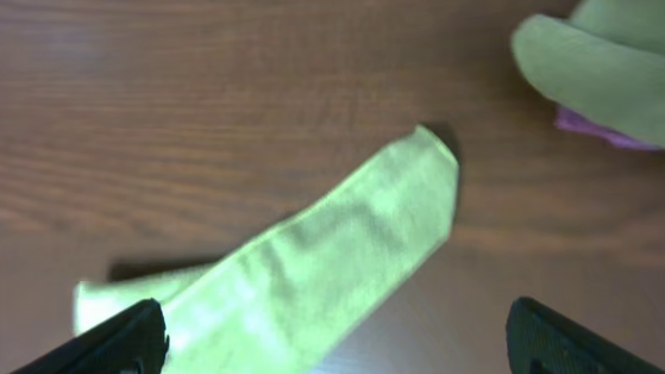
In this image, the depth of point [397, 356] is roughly 10.2 inches.
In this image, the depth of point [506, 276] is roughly 9.8 inches.
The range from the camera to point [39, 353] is 12.7 inches.
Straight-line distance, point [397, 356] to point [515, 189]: 5.3 inches.
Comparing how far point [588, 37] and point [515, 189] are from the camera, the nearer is point [588, 37].
